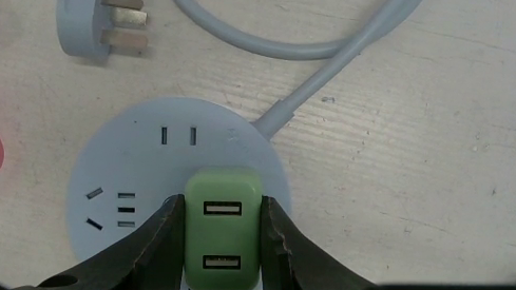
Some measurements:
Which way is the round blue socket at pixel x=129, y=167 from the fingertips, left or right, and how far? [metres] Roughly is fine. Use a full sentence.
=> Measured sideways from the fingers, the position of the round blue socket at pixel x=129, y=167 is 0.04 m left.
So how far away from us is the green plug at pixel x=221, y=239 in this picture? [metres] Roughly is fine. Use a full sentence.
=> Relative to the camera, the green plug at pixel x=221, y=239 sits at a depth of 0.14 m.
how far ahead along the gripper direction is the round blue socket at pixel x=129, y=167
[metres] Roughly is fine. Use a full sentence.
=> The axial distance from the jaws to the round blue socket at pixel x=129, y=167 is 0.03 m.
